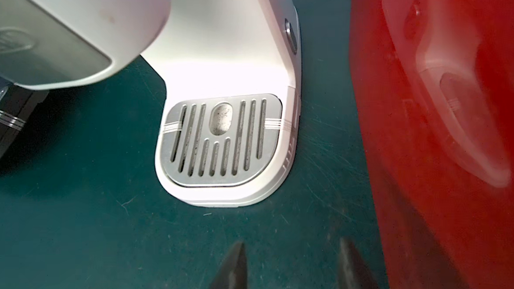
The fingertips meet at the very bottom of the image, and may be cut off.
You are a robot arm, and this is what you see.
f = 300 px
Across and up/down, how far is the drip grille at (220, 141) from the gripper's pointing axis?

It's 2.1 inches left and 1.7 inches down in the gripper's frame.

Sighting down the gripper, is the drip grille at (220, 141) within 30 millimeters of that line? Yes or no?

No

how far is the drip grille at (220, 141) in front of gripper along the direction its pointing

5.4 inches or so.

